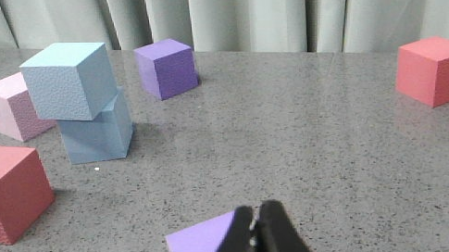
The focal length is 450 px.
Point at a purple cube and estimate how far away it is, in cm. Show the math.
Pixel: (166, 61)
Edge pixels: (140, 77), (193, 60)
Span in the image = √((193 - 140)² + (77 - 60)²) = 56 px
Real span ≈ 7.6 cm
Depth = focal length · real span / span in the image = 450 · 7.6 / 56 = 61.1 cm
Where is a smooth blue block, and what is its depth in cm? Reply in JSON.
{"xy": [68, 77], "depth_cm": 43.4}
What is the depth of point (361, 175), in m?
0.44
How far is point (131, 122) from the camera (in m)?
0.57
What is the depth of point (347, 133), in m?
0.51
